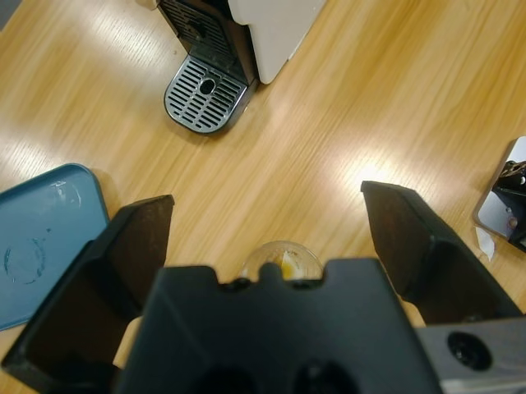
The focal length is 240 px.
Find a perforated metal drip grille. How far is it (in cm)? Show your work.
Pixel: (201, 98)
Edges: (185, 125), (217, 69)
Span in pixels = sqrt((217 - 185)^2 + (125 - 69)^2) = 64 px
Physical span: about 7.2 cm
Depth = focal length * physical span / span in pixels = 240 * 7.2 / 64 = 27.0 cm
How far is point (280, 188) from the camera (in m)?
0.282
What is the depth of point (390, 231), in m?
0.099
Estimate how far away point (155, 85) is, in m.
0.308
